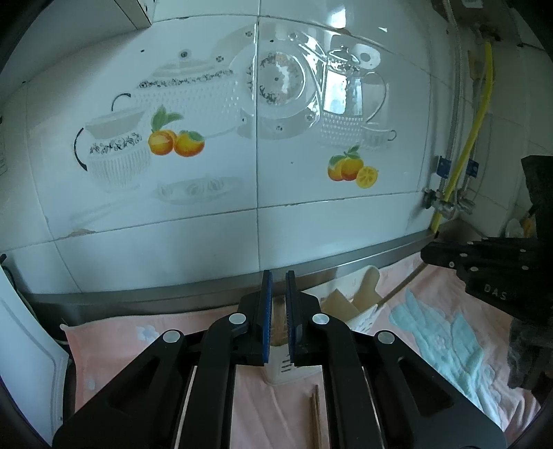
- Tell which is farther away: the point at (239, 331) or the point at (323, 117).
A: the point at (323, 117)
B: the point at (239, 331)
- A
- The point at (159, 162) — depth?
A: 0.21 m
B: 0.15 m
- A
- quick q: the point at (370, 324) under 0.1 m from the cam?
A: No
B: Yes
- A
- In this photo, does the point at (424, 106) lie less than 0.5 m from the point the shot was taken from?
A: No
B: Yes
- B
- What distance separates the point at (274, 107) from the camera?
A: 0.80 m
B: 0.34 m
C: 0.52 m
D: 0.22 m
- D
- Does the point at (221, 91) lie beyond 0.08 m of the camera?
A: No
B: Yes
- B
